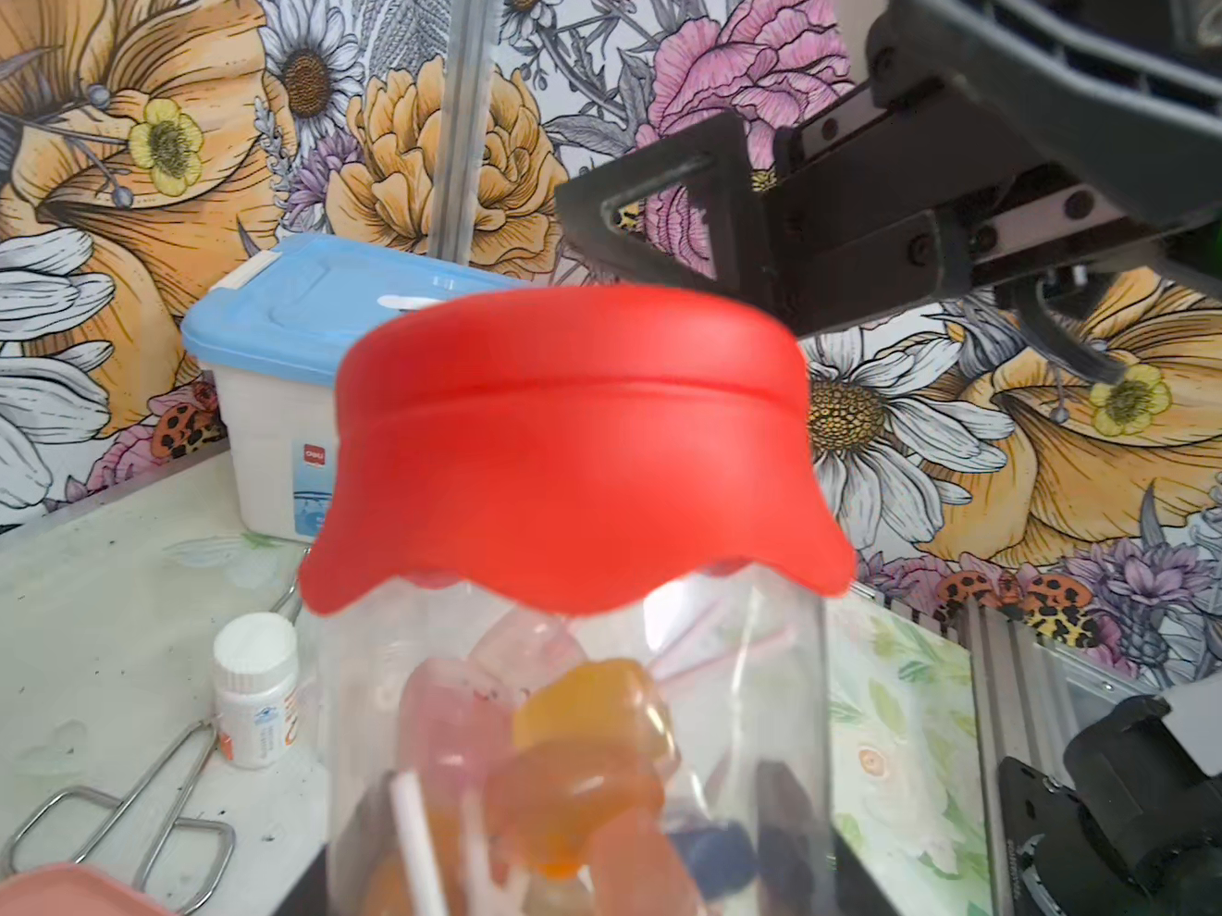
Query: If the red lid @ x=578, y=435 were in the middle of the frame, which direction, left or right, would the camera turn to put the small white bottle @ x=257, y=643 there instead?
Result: Left.
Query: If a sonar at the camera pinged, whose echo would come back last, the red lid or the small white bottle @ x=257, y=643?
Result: The small white bottle.
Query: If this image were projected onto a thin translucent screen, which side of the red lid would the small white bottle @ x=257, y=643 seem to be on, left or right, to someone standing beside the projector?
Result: Left.
